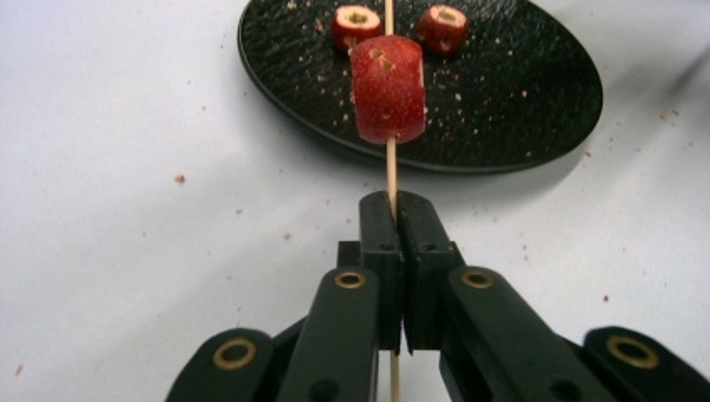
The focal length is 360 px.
* **the spot at [598, 273] camera range:** 15.6 cm
* **the spot at [469, 64] depth:** 22.5 cm
* **camera range to the spot at [44, 198]:** 14.9 cm
* **the spot at [588, 71] z distance from camera:** 21.2 cm
* **how much farther the spot at [523, 29] is than the spot at [52, 292]:** 11.6 cm
* **the spot at [102, 293] depth (from camera):** 12.9 cm
